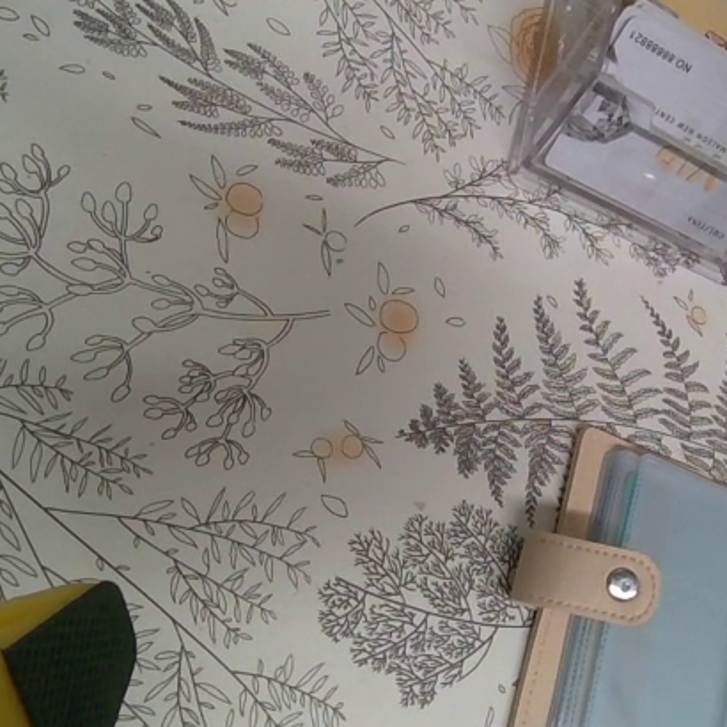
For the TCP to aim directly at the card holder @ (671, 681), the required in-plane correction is 2.7 inches right and 4.7 inches down.
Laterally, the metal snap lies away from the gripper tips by 1.9 inches right.
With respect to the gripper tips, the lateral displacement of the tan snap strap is 1.4 inches right.
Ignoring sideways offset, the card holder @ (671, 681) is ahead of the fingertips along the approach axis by 3.4 inches.
